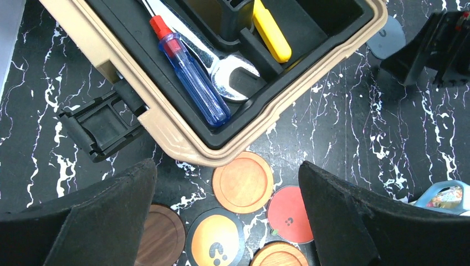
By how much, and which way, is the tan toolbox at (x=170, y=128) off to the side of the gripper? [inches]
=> Best guess: 1.7 in to the left.
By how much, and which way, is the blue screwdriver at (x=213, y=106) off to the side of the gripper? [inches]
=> Best guess: 0.5 in to the left.
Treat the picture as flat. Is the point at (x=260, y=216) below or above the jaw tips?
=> In the picture, the point at (x=260, y=216) is below the jaw tips.
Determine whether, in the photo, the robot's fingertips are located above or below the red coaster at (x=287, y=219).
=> The robot's fingertips appear above the red coaster at (x=287, y=219) in the photo.
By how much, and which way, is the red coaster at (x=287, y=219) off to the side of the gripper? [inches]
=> Best guess: 3.4 in to the right.
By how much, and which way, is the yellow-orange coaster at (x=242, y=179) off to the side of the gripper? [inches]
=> Best guess: 0.8 in to the right.
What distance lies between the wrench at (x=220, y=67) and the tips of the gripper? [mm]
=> That's about 120 mm.
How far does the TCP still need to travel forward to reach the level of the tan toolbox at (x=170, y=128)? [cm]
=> Approximately 3.6 cm.
